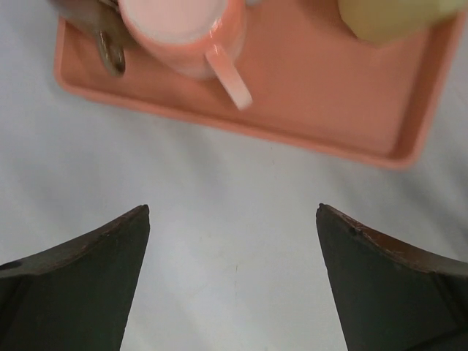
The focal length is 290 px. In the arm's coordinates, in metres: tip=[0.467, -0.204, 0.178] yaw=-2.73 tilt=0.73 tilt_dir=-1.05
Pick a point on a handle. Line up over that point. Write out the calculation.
Handle: at (220, 61)
Where the gripper would land: (249, 172)
Error right in the picture ≈ -0.015 m
Error up in the picture ≈ 0.091 m
Picture right, in the arm's axes = (cos(yaw), sin(yaw)) = (cos(-2.73), sin(-2.73)) = (-0.916, -0.400)
Picture up, in the arm's axes = (-sin(yaw), cos(yaw)) = (0.400, -0.916)
Move = error right · picture right + error up · picture up = -0.015 · (-0.916, -0.400) + 0.091 · (0.400, -0.916) = (0.050, -0.077) m
Goal = tip + move = (0.467, -0.204) + (0.050, -0.077) = (0.517, -0.281) m
Distance to move = √(0.050² + (-0.077)²) = 0.092 m
Lined up to begin with (within 0.02 m)? 0.092 ≥ 0.02, so no
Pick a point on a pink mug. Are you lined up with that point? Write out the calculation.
Pink mug: at (195, 36)
Where the gripper would land: (249, 172)
Error right in the picture ≈ -0.028 m
Error up in the picture ≈ 0.103 m
Picture right, in the arm's axes = (cos(yaw), sin(yaw)) = (cos(-2.73), sin(-2.73)) = (-0.916, -0.400)
Picture up, in the arm's axes = (-sin(yaw), cos(yaw)) = (0.400, -0.916)
Move = error right · picture right + error up · picture up = -0.028 · (-0.916, -0.400) + 0.103 · (0.400, -0.916) = (0.067, -0.083) m
Goal = tip + move = (0.467, -0.204) + (0.067, -0.083) = (0.534, -0.287) m
Distance to move = √(0.067² + (-0.083)²) = 0.107 m
Lined up (within 0.02 m)? 0.107 ≥ 0.02, so no
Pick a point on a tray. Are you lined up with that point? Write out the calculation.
Tray: at (333, 94)
Where the gripper would land: (249, 172)
Error right in the picture ≈ 0.082 m
Error up in the picture ≈ 0.077 m
Picture right, in the arm's axes = (cos(yaw), sin(yaw)) = (cos(-2.73), sin(-2.73)) = (-0.916, -0.400)
Picture up, in the arm's axes = (-sin(yaw), cos(yaw)) = (0.400, -0.916)
Move = error right · picture right + error up · picture up = 0.082 · (-0.916, -0.400) + 0.077 · (0.400, -0.916) = (-0.044, -0.103) m
Goal = tip + move = (0.467, -0.204) + (-0.044, -0.103) = (0.423, -0.307) m
Distance to move = √((-0.044)² + (-0.103)²) = 0.112 m
Lined up (within 0.02 m)? 0.112 ≥ 0.02, so no
